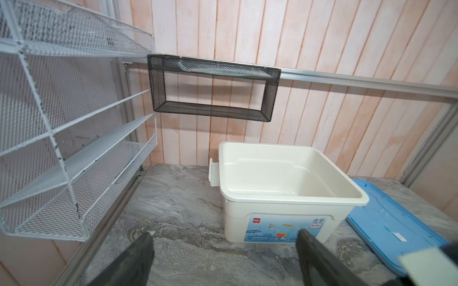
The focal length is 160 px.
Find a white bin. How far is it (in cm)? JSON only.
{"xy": [268, 205], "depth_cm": 33.3}
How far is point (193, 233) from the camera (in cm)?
42.5
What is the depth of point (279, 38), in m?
0.511
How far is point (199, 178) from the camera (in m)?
0.614
